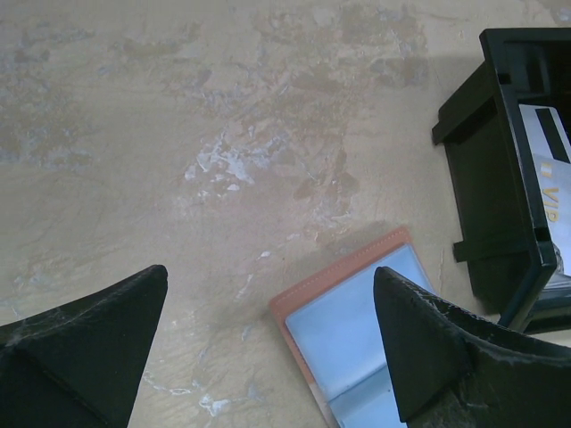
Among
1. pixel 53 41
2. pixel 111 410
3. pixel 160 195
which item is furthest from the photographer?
pixel 53 41

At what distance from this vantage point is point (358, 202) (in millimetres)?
253

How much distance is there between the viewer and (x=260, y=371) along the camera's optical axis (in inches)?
8.74

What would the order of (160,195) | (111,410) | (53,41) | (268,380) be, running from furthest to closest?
(53,41) > (160,195) > (268,380) > (111,410)

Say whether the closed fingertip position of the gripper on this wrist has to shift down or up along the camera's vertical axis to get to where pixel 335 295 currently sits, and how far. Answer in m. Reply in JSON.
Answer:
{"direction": "down", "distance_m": 0.024}

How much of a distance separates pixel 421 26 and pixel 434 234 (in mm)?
182

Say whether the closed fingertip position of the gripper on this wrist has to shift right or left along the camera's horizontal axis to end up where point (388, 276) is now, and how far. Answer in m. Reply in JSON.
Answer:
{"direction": "right", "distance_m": 0.045}

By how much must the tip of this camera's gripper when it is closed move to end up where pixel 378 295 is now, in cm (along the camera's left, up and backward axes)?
(-4.5, -0.7, 0.6)

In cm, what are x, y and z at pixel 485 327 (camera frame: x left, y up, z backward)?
(-4.8, -2.7, -8.5)

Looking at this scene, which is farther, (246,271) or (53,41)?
(53,41)

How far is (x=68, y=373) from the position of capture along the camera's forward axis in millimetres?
81

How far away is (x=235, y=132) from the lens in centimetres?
25.9

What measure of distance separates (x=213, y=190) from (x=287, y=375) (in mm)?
135

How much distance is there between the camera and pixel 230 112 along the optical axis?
26.2 cm

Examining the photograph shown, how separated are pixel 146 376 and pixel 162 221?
0.10m

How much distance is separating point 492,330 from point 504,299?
0.488 feet

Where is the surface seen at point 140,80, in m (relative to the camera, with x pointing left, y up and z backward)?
(0.114, 0.104, -0.263)

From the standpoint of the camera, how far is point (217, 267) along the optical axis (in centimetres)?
23.5

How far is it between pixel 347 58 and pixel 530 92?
14.1 centimetres

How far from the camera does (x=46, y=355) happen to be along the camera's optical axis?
73 millimetres

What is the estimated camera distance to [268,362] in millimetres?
224

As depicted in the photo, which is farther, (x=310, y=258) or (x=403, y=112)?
(x=403, y=112)

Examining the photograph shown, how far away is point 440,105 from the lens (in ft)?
0.91

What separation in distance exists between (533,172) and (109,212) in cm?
26.0

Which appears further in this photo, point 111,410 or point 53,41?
point 53,41

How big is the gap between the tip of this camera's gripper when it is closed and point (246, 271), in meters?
0.09

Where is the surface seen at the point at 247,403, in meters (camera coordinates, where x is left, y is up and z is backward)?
(0.027, -0.118, -0.217)
